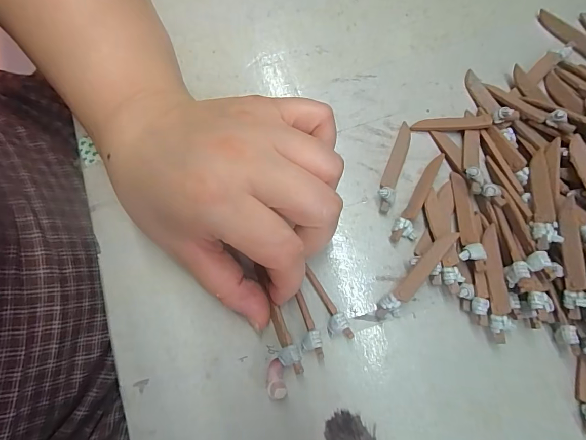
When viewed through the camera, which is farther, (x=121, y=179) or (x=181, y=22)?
(x=181, y=22)

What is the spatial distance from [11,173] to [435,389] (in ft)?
1.092

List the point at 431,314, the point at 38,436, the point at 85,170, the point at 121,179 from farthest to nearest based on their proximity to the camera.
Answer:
1. the point at 38,436
2. the point at 85,170
3. the point at 431,314
4. the point at 121,179

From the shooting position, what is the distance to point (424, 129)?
22.0 cm

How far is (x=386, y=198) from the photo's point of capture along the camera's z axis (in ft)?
0.671

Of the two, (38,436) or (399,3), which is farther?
(38,436)

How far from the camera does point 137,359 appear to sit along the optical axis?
0.200 meters

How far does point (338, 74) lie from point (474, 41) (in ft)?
0.308

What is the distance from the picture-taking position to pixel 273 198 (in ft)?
0.507

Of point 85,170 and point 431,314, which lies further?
point 85,170

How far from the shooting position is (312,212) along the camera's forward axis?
6.06 inches

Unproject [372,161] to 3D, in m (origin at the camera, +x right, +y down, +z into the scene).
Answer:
(0.048, -0.036, 0.219)

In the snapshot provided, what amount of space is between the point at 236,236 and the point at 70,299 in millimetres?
205

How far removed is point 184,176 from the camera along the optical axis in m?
0.148

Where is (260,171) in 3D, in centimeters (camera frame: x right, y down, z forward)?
(-1.3, -2.0, 15.3)

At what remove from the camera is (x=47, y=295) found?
275 millimetres

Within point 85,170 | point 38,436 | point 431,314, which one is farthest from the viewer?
point 38,436

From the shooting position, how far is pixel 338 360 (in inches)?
7.60

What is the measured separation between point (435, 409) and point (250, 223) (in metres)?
0.134

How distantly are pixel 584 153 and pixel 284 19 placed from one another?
0.198 m

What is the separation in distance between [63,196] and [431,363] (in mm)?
306

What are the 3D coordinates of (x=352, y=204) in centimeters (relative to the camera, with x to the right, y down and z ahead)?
(3.5, -1.0, 21.4)

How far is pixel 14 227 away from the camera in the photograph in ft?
0.890
